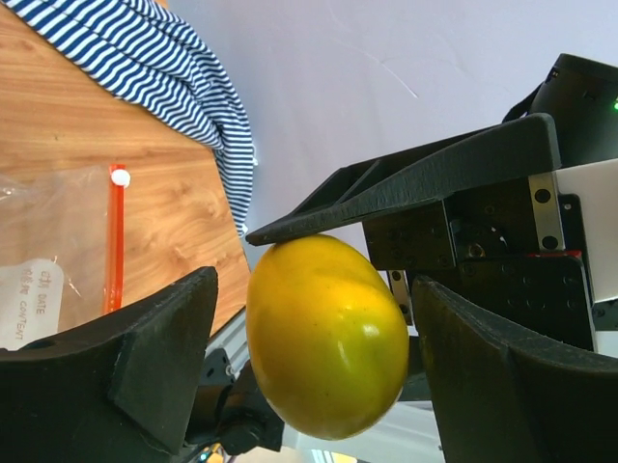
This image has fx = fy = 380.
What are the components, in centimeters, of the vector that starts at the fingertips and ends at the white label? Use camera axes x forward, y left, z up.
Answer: (9.5, 18.5, -1.4)
